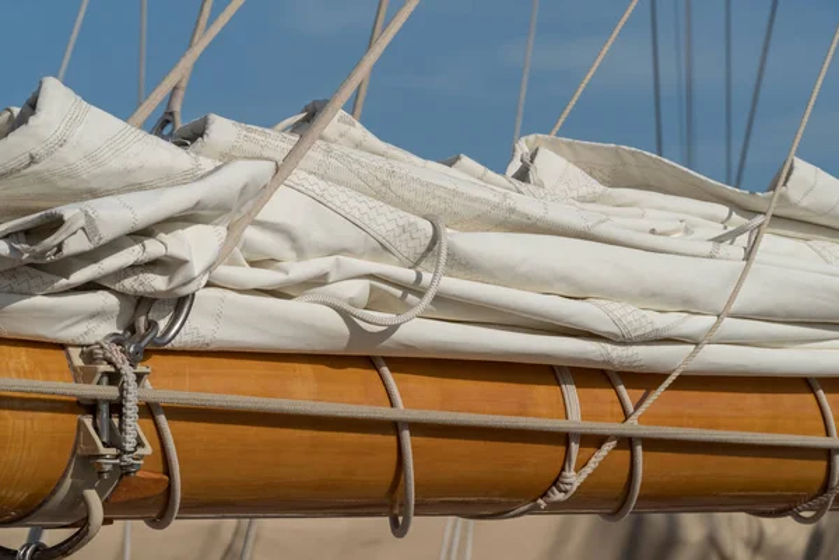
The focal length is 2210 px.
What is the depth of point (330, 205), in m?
3.286
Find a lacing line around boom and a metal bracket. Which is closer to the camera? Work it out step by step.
Lacing line around boom: pixel (403, 451), depth: about 334.5 cm
Metal bracket: pixel (104, 422), depth: about 297.8 cm
Comparison: 297.8 < 334.5
Closer: metal bracket
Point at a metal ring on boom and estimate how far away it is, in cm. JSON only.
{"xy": [153, 332], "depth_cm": 305.3}
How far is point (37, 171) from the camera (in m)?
2.924
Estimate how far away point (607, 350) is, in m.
3.540
